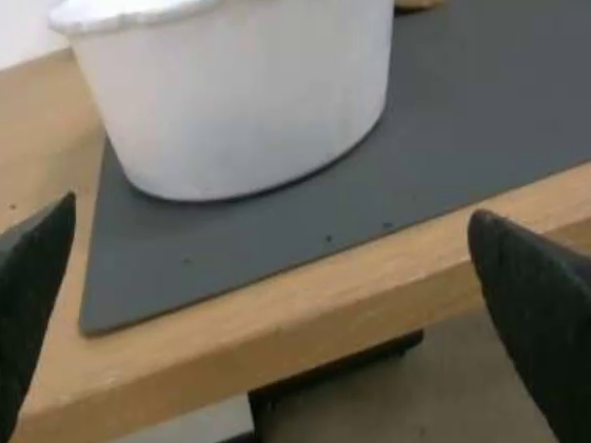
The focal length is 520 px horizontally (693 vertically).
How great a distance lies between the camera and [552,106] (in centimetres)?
31.1

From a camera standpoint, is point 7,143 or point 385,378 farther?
point 385,378

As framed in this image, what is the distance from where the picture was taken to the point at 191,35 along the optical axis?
0.238 m

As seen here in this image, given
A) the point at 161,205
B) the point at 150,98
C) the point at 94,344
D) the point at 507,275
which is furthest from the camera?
the point at 161,205

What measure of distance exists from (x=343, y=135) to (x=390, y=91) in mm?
89

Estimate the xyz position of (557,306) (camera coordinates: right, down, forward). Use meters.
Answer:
(0.048, 0.012, 0.100)

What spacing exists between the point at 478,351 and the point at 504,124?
1081mm

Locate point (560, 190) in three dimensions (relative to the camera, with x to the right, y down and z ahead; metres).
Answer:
(0.121, -0.011, 0.251)

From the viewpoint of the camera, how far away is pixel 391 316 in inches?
9.00

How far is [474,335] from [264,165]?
1.181 metres

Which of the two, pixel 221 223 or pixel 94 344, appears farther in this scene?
pixel 221 223

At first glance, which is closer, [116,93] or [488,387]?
[116,93]

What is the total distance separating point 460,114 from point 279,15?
13.5 cm

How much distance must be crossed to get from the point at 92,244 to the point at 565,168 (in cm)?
24.9

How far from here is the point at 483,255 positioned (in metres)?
0.123

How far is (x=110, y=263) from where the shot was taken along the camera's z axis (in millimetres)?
267

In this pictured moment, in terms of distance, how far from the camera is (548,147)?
0.279 metres

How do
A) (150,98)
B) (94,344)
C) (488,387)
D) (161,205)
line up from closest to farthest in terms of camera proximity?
(94,344)
(150,98)
(161,205)
(488,387)

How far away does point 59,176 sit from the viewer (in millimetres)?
378

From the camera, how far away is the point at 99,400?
0.207m

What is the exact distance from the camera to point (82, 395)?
205 mm

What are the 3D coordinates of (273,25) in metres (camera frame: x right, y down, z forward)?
(-0.011, -0.070, 0.243)

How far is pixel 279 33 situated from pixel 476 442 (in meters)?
1.036
